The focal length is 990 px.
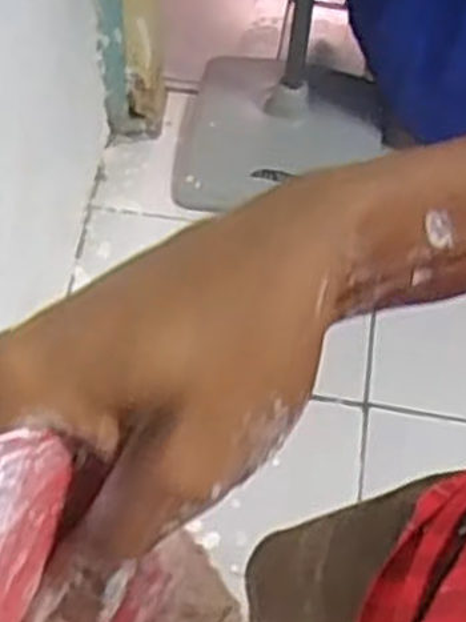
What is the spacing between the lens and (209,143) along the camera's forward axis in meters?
1.784

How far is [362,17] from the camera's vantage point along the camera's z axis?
6.039ft

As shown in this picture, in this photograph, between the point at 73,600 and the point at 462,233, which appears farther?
the point at 462,233

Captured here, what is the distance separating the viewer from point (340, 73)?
1.996 meters

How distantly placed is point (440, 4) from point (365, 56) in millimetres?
268

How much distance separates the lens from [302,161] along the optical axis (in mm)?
1805

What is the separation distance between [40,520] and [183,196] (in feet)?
5.171

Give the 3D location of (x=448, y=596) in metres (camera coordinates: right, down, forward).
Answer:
(0.109, 0.141, 0.521)

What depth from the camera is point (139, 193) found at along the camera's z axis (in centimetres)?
177.3

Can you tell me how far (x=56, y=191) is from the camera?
1.409m

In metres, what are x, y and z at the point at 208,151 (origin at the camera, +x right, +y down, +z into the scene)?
(-0.045, -0.292, 1.785)

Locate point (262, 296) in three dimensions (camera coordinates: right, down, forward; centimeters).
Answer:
(0.8, -0.4, 25.0)

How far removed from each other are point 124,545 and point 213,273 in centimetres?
6.8

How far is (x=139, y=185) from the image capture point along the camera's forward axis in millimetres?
1779

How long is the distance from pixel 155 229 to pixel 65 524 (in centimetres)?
151.1

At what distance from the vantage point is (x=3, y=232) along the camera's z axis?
1200 mm

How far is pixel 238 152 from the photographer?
178.2cm

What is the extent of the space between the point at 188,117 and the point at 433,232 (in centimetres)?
154.3

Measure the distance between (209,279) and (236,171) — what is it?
1.546 meters
